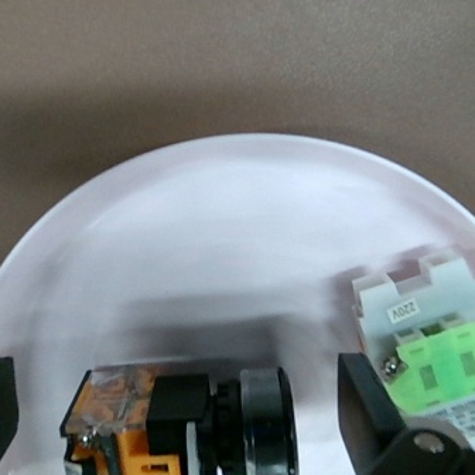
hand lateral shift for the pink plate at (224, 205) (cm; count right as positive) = 1.5
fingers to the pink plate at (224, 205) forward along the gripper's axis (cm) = 1.2
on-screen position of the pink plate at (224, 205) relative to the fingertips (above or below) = above
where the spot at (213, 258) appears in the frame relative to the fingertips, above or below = above
